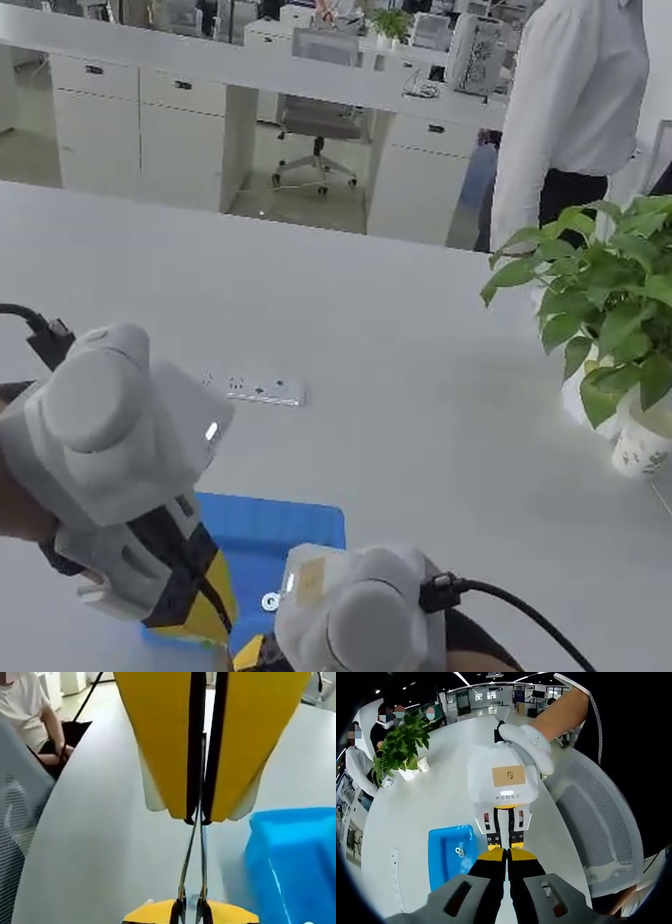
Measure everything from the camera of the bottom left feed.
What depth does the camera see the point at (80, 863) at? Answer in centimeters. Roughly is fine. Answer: about 20 centimeters
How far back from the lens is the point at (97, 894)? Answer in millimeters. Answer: about 173 millimeters
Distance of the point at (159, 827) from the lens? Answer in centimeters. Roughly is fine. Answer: about 23 centimeters
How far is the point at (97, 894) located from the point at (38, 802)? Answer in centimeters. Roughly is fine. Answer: about 18 centimeters
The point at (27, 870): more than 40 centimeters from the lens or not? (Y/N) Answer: N
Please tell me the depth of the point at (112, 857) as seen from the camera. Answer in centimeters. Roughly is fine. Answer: about 20 centimeters
